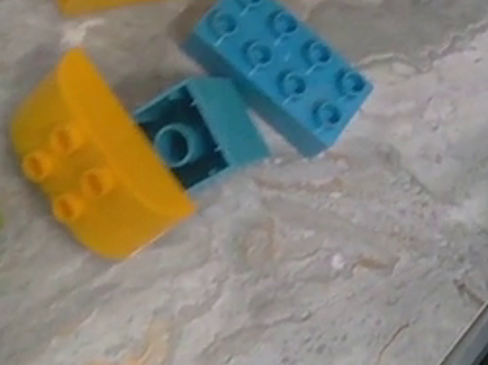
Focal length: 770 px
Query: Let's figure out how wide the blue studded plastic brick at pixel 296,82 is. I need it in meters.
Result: Approximately 0.034 meters
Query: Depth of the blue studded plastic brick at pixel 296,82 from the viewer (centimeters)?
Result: Approximately 26.9 centimeters
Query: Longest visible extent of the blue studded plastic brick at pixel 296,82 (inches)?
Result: Approximately 2.4 inches
